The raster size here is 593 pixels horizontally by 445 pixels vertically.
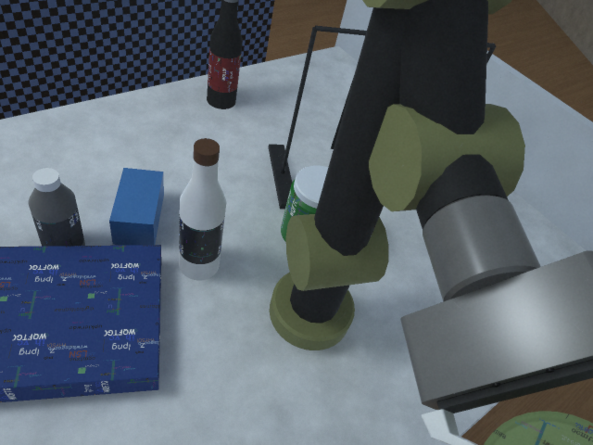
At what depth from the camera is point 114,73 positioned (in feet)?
4.230

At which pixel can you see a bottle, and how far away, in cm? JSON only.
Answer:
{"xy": [202, 214], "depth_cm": 61.5}

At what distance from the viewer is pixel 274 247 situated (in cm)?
78.7

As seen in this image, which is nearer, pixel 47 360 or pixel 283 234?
pixel 47 360

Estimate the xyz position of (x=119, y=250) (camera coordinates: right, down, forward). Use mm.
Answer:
(-246, 39, 681)

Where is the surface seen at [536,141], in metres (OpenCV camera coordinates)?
(0.454, -0.153, 0.923)

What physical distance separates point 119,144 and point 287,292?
1.406 ft

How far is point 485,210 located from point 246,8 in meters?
1.234

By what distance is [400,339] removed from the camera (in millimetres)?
717

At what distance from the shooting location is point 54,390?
1.839 feet

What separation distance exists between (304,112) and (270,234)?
353 millimetres

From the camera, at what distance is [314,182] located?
2.385 feet

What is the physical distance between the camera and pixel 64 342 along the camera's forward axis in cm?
58.2

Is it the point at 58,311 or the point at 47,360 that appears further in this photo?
the point at 58,311

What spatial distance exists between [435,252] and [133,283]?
1.418 ft

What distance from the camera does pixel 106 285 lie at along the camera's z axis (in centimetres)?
64.2

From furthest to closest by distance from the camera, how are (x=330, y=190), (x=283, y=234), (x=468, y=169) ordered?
(x=283, y=234)
(x=330, y=190)
(x=468, y=169)

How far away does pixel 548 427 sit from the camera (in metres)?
0.259
